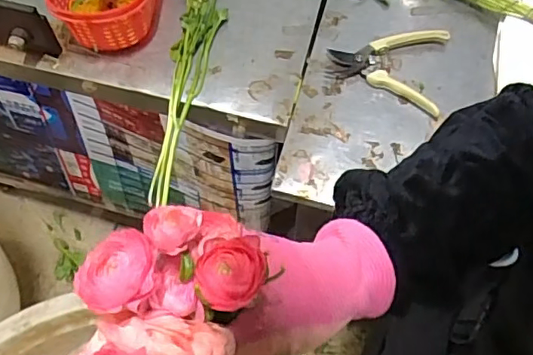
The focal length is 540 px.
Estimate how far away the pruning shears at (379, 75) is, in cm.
72.4
